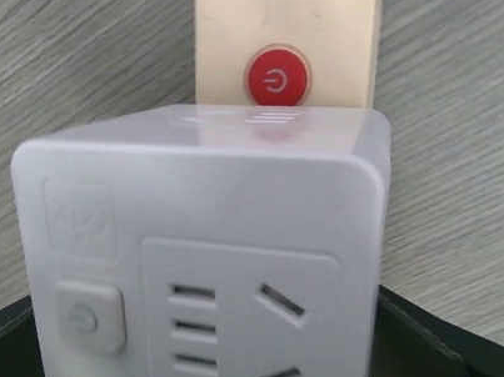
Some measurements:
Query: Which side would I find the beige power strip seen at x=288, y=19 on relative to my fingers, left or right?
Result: Right.
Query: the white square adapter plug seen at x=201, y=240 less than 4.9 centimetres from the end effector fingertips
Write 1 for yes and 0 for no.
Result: 0
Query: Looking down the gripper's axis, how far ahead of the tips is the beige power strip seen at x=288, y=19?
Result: 4.0 centimetres.
